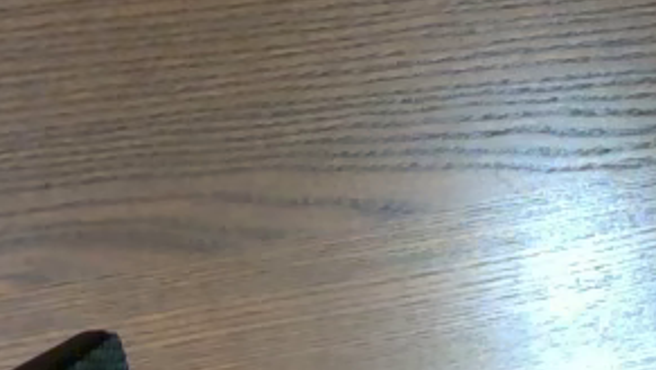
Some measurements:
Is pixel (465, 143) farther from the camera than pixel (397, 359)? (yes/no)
no
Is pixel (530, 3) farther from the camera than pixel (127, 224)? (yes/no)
no
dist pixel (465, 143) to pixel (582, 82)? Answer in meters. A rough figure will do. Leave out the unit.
0.04
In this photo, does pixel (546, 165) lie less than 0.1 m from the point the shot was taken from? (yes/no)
no
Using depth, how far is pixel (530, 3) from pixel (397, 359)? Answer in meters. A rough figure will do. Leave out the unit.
0.12
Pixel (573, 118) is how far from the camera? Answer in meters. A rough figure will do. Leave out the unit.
0.19
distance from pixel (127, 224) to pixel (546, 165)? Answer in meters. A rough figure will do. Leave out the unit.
0.11
